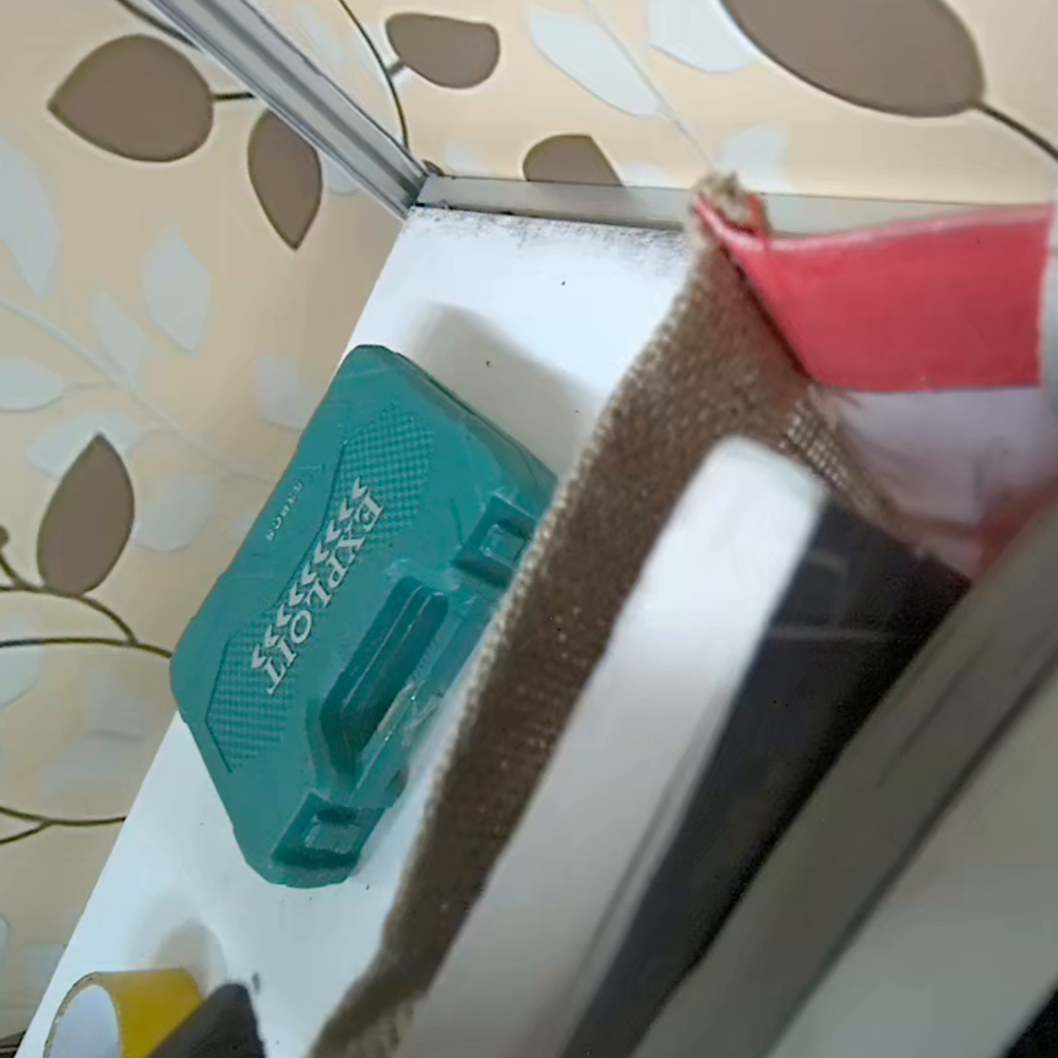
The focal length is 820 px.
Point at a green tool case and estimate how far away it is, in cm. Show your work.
Location: (322, 650)
Edges: (230, 819), (468, 409)
Span in pixels = √((468 − 230)² + (819 − 409)²) = 474 px
Actual span ≈ 25.0 cm
Distance from the camera = focal length × actual span ÷ span in pixels = 820 × 25.0 ÷ 474 = 43.2 cm
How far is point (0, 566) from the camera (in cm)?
58.5
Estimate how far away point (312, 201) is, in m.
0.67
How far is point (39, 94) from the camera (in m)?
0.53
